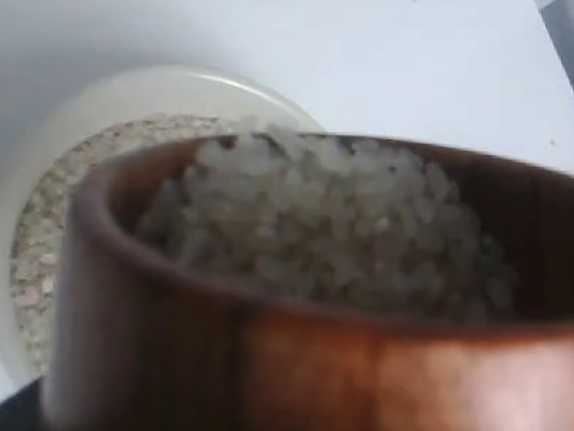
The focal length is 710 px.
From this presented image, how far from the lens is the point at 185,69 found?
233 millimetres

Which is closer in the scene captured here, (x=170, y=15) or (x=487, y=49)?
(x=170, y=15)

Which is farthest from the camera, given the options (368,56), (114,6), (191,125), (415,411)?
(368,56)

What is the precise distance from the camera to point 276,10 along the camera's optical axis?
32.3 centimetres

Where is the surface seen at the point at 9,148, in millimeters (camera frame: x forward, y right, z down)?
(250, -94, -23)

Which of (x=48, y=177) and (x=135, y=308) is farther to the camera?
(x=48, y=177)

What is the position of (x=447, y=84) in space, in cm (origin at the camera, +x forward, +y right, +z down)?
(36.3, 8.3, -6.8)

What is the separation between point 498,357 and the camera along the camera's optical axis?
0.188ft

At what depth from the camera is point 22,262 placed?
0.629ft

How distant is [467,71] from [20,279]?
0.263m

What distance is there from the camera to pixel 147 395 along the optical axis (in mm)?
64

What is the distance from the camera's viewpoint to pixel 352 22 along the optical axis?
34.3 cm

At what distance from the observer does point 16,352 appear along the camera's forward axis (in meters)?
0.186

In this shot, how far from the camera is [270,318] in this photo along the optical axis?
5.7 cm

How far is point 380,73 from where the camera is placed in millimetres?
343

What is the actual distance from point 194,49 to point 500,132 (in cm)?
17.2

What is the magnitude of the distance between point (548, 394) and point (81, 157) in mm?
169

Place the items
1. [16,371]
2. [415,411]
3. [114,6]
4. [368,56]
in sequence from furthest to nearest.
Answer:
[368,56] → [114,6] → [16,371] → [415,411]

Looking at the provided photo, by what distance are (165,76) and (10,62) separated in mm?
67

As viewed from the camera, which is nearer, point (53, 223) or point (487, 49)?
point (53, 223)

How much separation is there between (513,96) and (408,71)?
2.85 inches

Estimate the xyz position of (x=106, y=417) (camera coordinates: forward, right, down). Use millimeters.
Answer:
(68, -17, 19)

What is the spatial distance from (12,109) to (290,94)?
0.373 feet
